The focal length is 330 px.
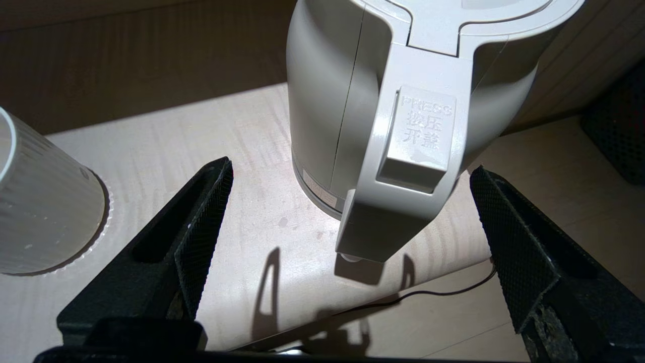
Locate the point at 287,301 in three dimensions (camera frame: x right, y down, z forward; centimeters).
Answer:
(-3.0, 9.8, 26.7)

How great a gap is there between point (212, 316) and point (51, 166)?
0.164m

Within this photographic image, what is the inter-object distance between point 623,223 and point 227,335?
140.5cm

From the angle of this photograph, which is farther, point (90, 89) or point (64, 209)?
point (90, 89)

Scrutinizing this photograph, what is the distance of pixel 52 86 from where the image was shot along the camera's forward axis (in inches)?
13.02

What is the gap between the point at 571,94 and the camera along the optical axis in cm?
108.7

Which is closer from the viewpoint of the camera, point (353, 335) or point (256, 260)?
point (256, 260)

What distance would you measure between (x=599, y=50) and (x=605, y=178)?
0.553m

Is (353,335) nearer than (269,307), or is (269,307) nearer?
(269,307)

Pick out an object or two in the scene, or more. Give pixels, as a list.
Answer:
- white kettle [322, 100]
- cable [453, 293]

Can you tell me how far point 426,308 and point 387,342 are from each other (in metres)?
0.156

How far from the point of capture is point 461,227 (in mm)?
296

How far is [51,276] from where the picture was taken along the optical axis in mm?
267

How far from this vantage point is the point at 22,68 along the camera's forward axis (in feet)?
1.130

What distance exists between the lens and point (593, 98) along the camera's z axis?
3.833 feet

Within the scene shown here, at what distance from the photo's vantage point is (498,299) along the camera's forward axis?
3.256ft

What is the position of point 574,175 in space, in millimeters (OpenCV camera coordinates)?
(914, -24, 1172)

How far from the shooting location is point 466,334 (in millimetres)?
962
